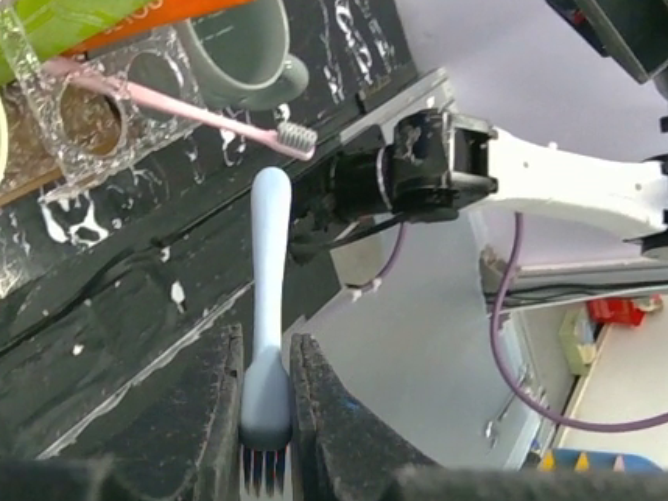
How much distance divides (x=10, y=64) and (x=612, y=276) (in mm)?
751

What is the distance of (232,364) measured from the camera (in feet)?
0.374

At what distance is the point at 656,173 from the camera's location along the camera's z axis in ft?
2.048

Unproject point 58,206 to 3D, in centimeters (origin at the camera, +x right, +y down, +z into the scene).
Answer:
(-17.1, -2.8, 40.5)

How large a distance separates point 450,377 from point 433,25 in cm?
42.5

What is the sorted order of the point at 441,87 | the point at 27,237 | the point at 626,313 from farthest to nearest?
1. the point at 626,313
2. the point at 441,87
3. the point at 27,237

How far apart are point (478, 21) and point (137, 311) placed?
563mm

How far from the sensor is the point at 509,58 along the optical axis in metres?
0.814

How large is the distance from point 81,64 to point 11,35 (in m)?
0.035

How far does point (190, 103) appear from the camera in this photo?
0.360m

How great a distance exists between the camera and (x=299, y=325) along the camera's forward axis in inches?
23.12

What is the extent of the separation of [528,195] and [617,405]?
3005mm

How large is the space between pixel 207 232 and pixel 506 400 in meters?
0.586

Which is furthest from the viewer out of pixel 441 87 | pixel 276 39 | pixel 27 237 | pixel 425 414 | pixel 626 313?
pixel 626 313

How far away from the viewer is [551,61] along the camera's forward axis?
0.794 m

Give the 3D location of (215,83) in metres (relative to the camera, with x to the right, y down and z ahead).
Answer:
(-0.067, -0.094, 0.377)

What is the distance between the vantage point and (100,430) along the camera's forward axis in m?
0.412

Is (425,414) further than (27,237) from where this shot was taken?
Yes

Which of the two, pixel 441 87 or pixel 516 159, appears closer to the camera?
pixel 516 159

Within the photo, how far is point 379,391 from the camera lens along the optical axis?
683 mm

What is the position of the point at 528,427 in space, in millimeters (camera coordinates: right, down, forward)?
(280, 257, 997)

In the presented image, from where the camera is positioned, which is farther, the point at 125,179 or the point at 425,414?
the point at 425,414

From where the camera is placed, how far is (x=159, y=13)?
31.2 cm
